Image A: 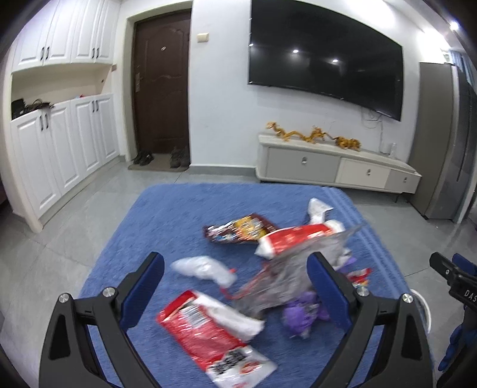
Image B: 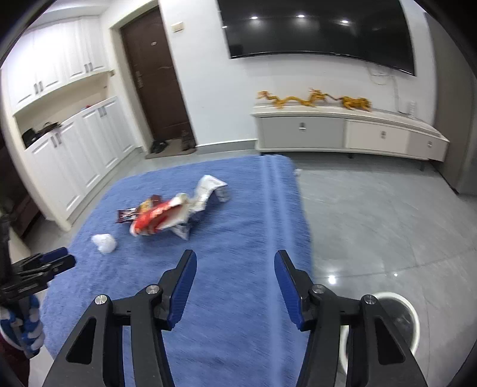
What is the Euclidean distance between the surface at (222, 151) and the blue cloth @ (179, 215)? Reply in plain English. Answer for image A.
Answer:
The surface at (222, 151) and the blue cloth @ (179, 215) are 129.2 cm apart.
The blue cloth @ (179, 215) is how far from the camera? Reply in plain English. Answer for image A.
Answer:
Looking through the camera, the blue cloth @ (179, 215) is about 38.0 cm away.
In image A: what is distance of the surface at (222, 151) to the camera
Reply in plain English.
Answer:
Looking through the camera, the surface at (222, 151) is about 158.1 cm away.
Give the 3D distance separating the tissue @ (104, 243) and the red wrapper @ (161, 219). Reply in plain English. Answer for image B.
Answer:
The actual distance between the tissue @ (104, 243) and the red wrapper @ (161, 219) is close to 15.9 cm.
